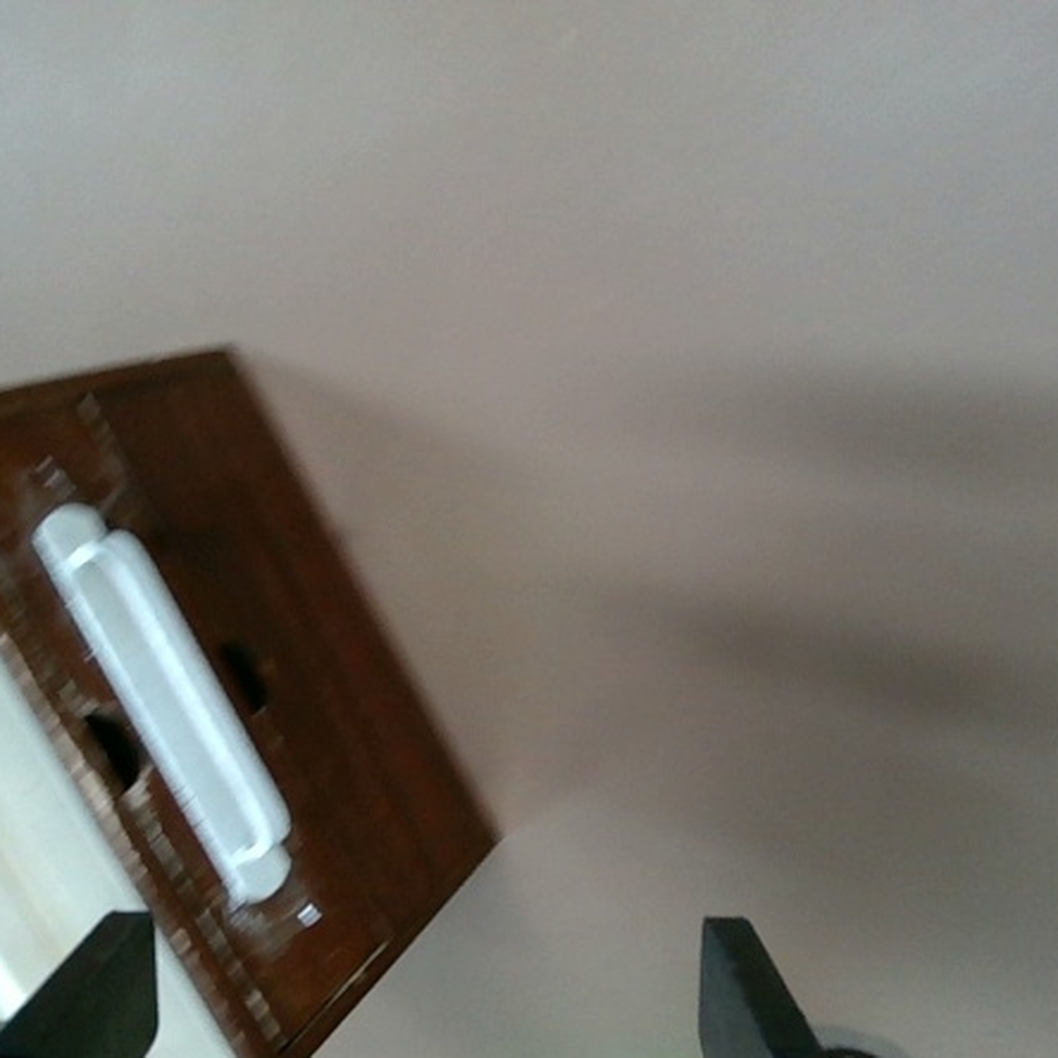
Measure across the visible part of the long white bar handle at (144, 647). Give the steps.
Real size ~ 20.8 cm
Opposite edges: (66, 507), (279, 890)
Size in the image = sqrt((279 - 66)**2 + (890 - 507)**2) = 438 px
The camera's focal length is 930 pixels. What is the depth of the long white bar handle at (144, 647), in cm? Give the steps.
Distance from the camera = focal length * real size / size in the image = 930 * 20.8 / 438 = 44.2 cm
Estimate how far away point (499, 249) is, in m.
0.440
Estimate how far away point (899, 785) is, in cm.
44.4
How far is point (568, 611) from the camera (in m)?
0.503
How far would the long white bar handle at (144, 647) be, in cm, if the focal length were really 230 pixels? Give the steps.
Distance from the camera = focal length * real size / size in the image = 230 * 20.8 / 438 = 10.9 cm
